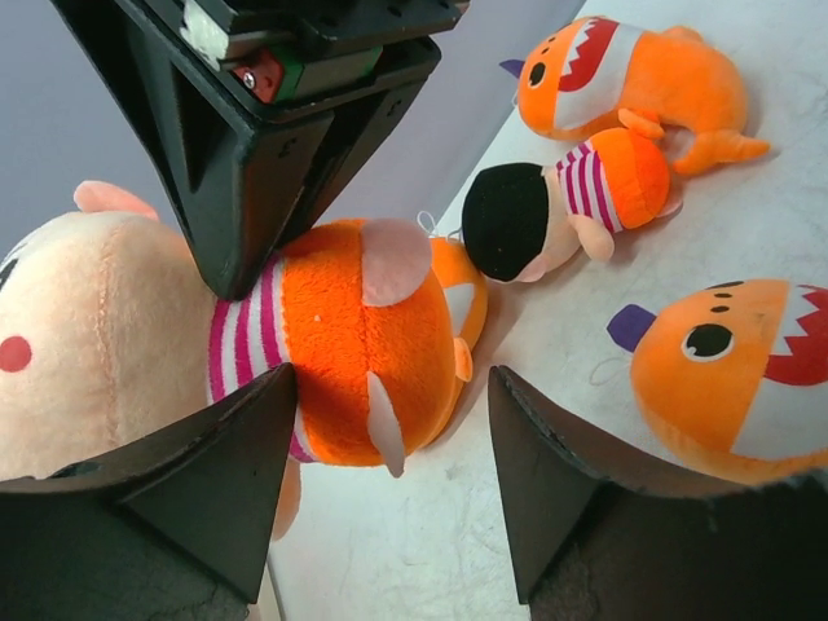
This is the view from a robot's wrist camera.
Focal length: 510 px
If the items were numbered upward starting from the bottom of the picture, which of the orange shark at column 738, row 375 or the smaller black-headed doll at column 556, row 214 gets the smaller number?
The orange shark.
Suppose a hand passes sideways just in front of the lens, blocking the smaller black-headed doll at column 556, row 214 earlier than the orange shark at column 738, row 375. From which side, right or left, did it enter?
Left.
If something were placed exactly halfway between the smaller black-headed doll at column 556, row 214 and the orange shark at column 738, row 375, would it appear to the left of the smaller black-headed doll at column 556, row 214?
No.
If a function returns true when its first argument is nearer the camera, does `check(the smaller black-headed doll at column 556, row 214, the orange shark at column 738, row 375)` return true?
No.
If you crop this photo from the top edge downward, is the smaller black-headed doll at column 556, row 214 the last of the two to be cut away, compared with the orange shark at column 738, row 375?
No.
